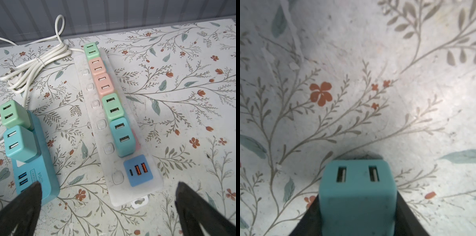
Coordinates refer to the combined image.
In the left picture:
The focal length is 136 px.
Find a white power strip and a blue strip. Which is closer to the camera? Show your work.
White power strip: at (142, 189), depth ≈ 18.7 cm
Blue strip: at (50, 178), depth ≈ 21.0 cm
Depths: 18.7 < 21.0
Closer to the camera: white power strip
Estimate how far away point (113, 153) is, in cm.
21.3
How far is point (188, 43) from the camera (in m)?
0.352
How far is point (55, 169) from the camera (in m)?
0.240
